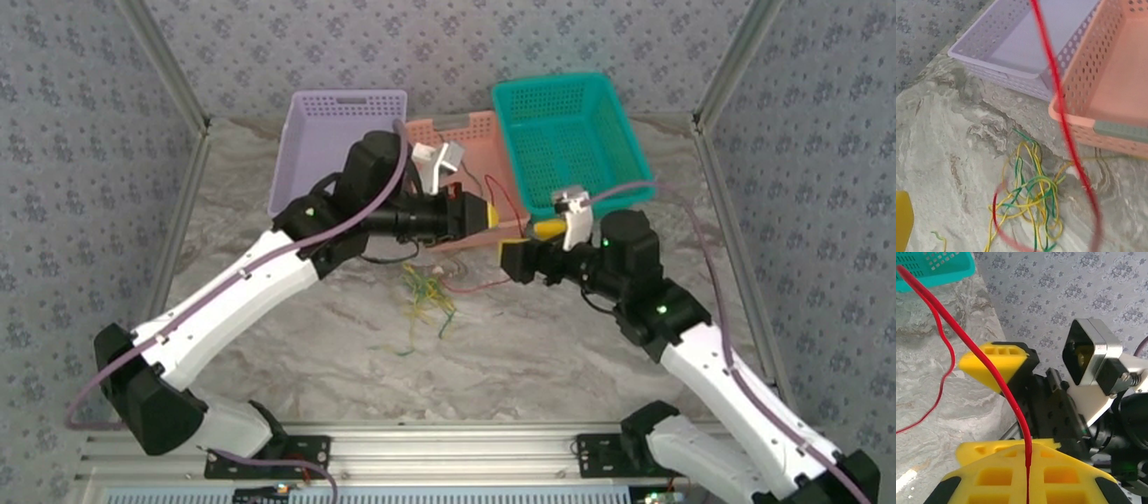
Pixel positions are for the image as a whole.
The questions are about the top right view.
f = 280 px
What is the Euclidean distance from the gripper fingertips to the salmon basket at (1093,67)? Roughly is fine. 14 in
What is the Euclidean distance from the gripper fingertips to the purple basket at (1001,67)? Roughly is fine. 14 in
